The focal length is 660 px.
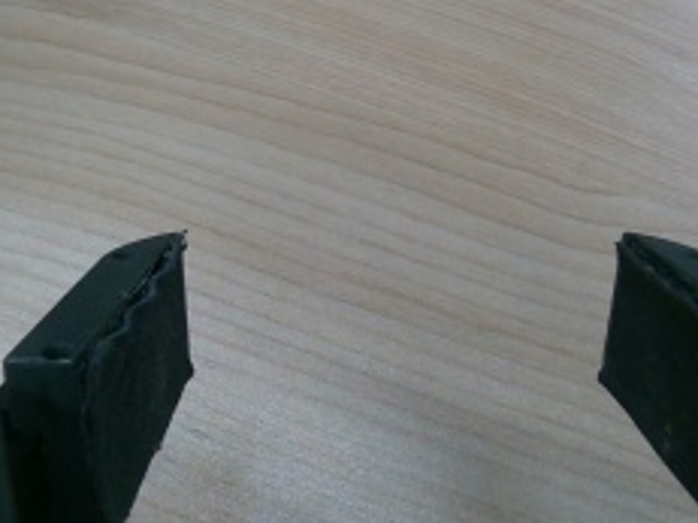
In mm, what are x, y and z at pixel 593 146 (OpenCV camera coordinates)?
(66, -31, 177)

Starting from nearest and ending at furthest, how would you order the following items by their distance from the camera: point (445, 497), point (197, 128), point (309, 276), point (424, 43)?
point (445, 497) → point (309, 276) → point (197, 128) → point (424, 43)

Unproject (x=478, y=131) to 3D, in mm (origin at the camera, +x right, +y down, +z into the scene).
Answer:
(35, -35, 177)

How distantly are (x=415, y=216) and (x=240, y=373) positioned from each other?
0.057 metres

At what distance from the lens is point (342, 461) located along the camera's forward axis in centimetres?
12.9

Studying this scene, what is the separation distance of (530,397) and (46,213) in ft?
0.386

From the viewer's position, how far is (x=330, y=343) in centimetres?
14.2

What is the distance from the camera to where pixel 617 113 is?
184mm

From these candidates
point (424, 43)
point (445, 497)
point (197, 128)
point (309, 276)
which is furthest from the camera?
point (424, 43)

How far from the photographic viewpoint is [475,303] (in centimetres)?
14.9

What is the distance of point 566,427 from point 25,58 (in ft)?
0.555

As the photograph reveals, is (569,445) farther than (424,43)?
No

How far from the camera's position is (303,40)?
192mm

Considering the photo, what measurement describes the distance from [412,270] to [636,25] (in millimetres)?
121

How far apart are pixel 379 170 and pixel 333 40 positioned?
0.167 ft

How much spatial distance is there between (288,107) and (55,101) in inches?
2.46

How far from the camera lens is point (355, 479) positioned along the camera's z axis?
127 mm

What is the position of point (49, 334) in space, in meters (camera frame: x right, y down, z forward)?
(-0.032, 0.008, 0.070)

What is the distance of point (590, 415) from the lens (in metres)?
0.137

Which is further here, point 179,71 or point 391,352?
point 179,71

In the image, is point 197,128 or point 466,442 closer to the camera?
point 466,442

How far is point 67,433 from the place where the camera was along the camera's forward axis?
0.218 ft

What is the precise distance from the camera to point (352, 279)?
0.493 ft
